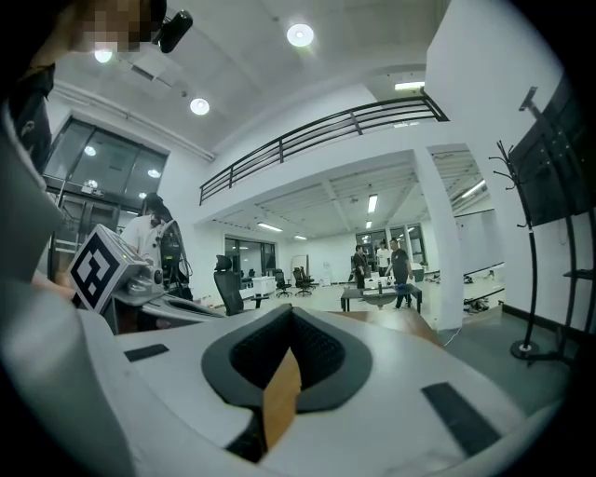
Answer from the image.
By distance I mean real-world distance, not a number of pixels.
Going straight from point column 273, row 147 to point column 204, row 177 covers 289 cm.
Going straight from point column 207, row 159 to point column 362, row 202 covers 515 cm.
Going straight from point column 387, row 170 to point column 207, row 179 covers 501 cm.
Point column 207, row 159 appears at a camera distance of 398 cm.
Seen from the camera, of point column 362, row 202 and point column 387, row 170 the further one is point column 362, row 202.
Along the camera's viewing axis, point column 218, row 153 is 394 cm out.
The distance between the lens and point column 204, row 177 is 401 cm.
